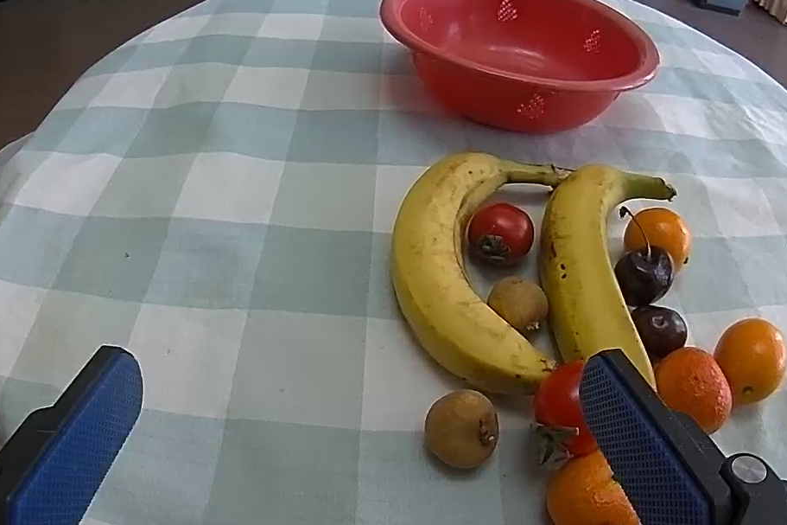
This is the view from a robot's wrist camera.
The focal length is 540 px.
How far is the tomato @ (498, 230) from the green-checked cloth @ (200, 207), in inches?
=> About 6.2 in
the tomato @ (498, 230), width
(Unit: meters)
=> About 0.032 m
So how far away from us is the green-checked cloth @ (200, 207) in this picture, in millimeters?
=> About 283 mm
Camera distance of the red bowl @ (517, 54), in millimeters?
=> About 418 mm
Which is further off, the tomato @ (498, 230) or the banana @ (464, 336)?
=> The tomato
